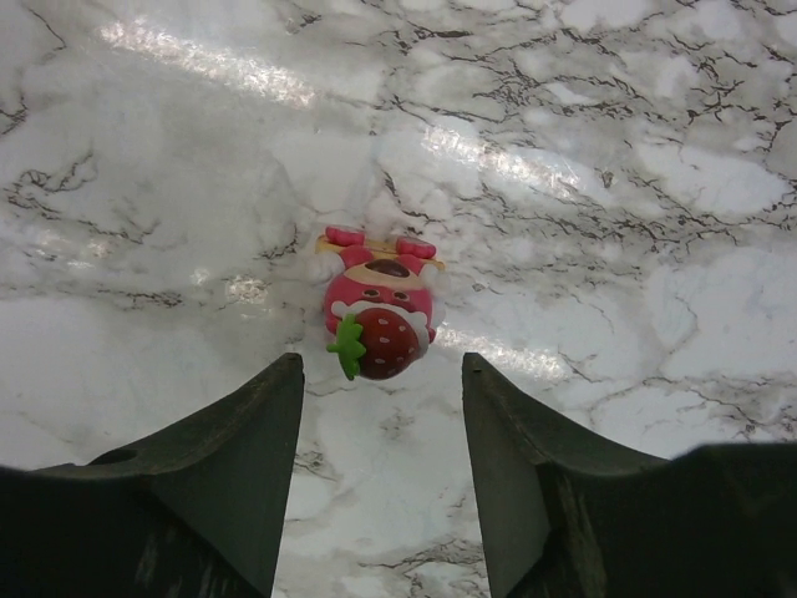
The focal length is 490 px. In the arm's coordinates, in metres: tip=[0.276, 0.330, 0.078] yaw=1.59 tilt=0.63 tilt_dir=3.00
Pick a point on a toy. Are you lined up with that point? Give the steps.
Toy: at (382, 310)
Where the gripper would land if it went straight down: (381, 366)
Gap right in the picture ≈ 0.000 m
Gap up in the picture ≈ 0.018 m
Picture right, in the arm's axes = (cos(yaw), sin(yaw)) = (cos(1.59), sin(1.59)) = (-0.019, 1.000)
Picture up, in the arm's axes = (-sin(yaw), cos(yaw)) = (-1.000, -0.019)
Move = gap right * picture right + gap up * picture up = 0.000 * (-0.019, 1.000) + 0.018 * (-1.000, -0.019) = (-0.018, 0.000) m
New position = tip + move = (0.276, 0.330) + (-0.018, 0.000) = (0.258, 0.330) m
Distance to move = sqrt((-0.018)^2 + 0.000^2) = 0.018 m
Lined up (within 0.02 m)? 0.018 < 0.02, so yes
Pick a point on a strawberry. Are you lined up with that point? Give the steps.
Strawberry: at (377, 345)
Where the gripper would land if it went straight down: (381, 366)
Gap right in the picture ≈ -0.002 m
Gap up in the picture ≈ 0.010 m
Picture right, in the arm's axes = (cos(yaw), sin(yaw)) = (cos(1.59), sin(1.59)) = (-0.019, 1.000)
Picture up, in the arm's axes = (-sin(yaw), cos(yaw)) = (-1.000, -0.019)
Move = gap right * picture right + gap up * picture up = -0.002 * (-0.019, 1.000) + 0.010 * (-1.000, -0.019) = (-0.010, -0.002) m
New position = tip + move = (0.276, 0.330) + (-0.010, -0.002) = (0.266, 0.328) m
Distance to move = sqrt((-0.010)^2 + (-0.002)^2) = 0.010 m
Lined up (within 0.02 m)? 0.010 < 0.02, so yes
